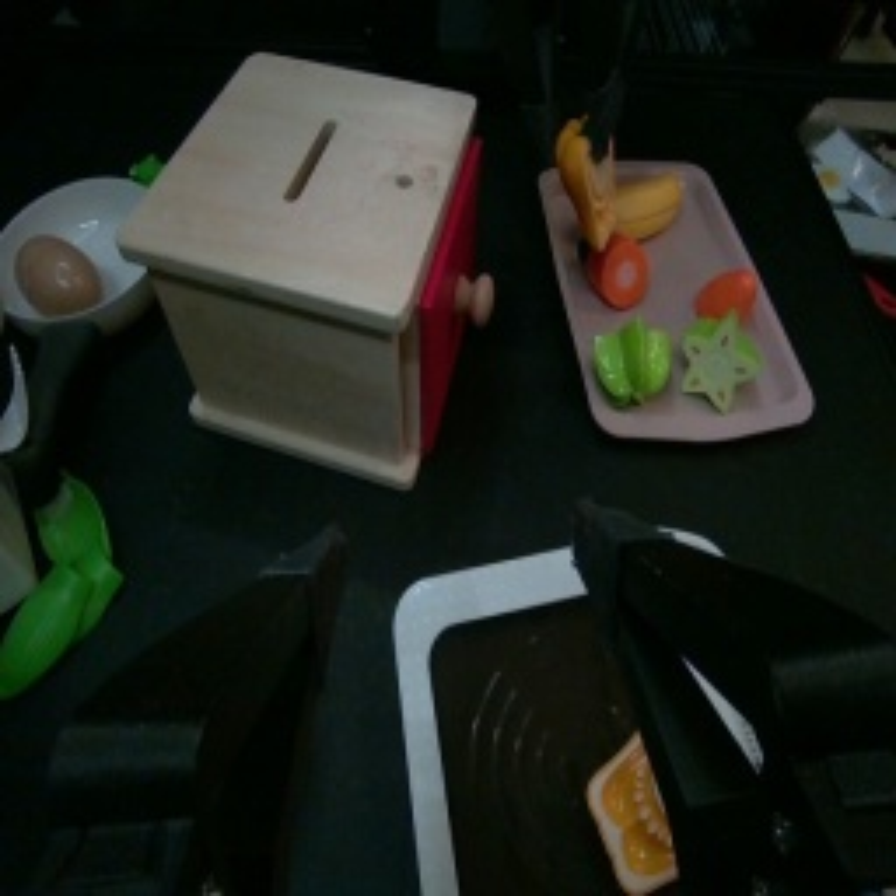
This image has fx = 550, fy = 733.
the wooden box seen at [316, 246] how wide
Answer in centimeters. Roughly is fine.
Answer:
About 15cm.
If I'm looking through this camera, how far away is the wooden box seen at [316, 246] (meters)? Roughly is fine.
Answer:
About 0.27m.
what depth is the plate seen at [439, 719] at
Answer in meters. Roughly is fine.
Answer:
About 0.28m.
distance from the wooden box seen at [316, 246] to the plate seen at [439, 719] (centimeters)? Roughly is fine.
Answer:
About 19cm.
